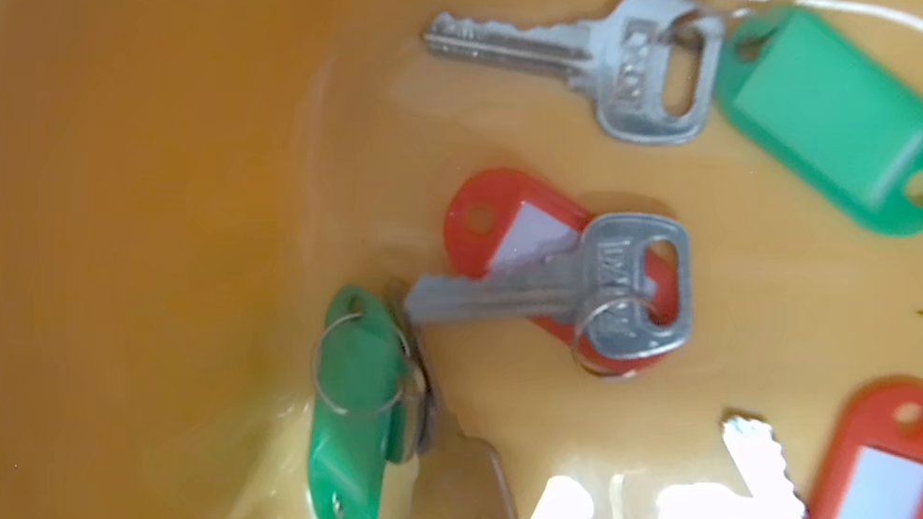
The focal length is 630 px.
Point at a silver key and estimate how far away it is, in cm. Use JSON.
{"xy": [609, 55], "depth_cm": 11.4}
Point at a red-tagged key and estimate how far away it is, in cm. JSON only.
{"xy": [897, 448], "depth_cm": 12.0}
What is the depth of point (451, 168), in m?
0.123
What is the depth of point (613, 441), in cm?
12.8
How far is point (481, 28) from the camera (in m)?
0.117
